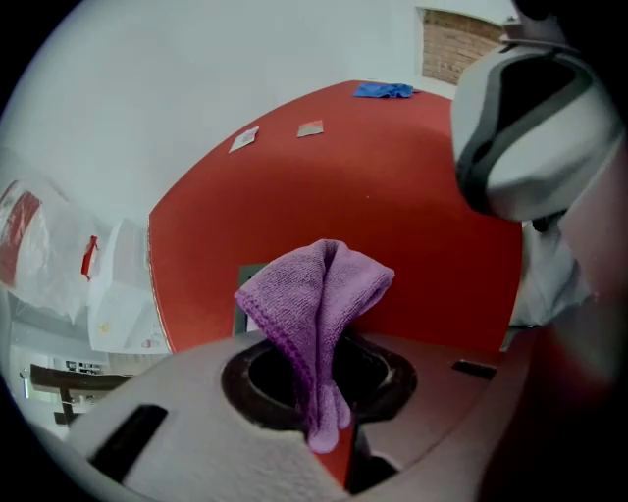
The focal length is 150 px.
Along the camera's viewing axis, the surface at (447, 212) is 15 cm out.
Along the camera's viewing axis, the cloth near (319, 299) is 9 cm out.
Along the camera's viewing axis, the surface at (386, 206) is 17 cm out.
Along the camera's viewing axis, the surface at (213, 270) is 19 cm out.
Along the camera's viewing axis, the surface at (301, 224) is 19 cm out.
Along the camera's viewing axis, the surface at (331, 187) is 20 cm out.
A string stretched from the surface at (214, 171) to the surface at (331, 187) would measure 33 cm.
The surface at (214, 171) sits 32 cm from the camera.
